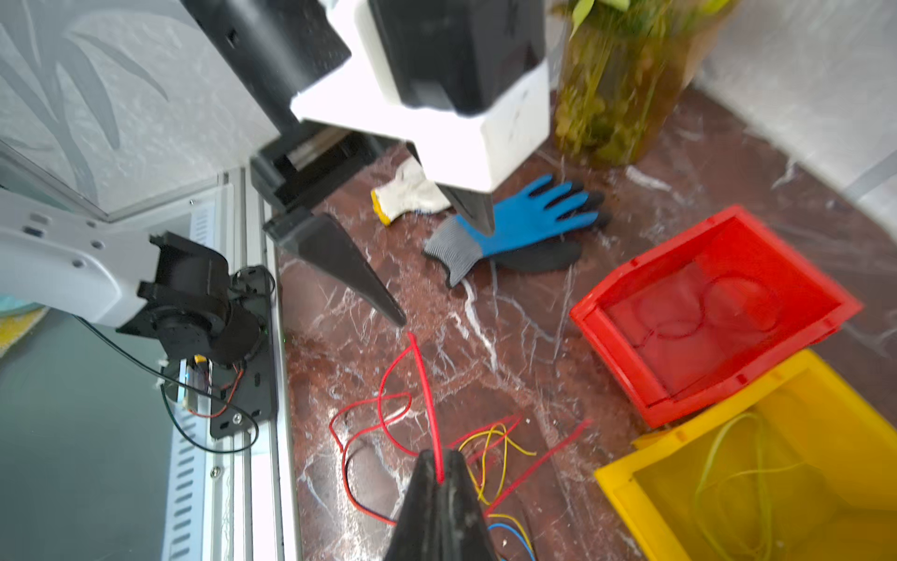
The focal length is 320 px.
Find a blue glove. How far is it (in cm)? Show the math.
Pixel: (530, 219)
Opposite edges: (436, 258), (584, 192)
Size in the image = √((584 - 436)² + (258 - 192)²) = 162 px
Real size ≈ 20.4 cm
Depth = focal length × real size / size in the image = 320 × 20.4 / 162 = 40.3 cm
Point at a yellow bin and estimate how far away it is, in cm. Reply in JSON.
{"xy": [771, 480], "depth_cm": 27.0}
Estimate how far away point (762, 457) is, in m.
0.28
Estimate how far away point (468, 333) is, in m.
0.37
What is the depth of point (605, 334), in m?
0.31
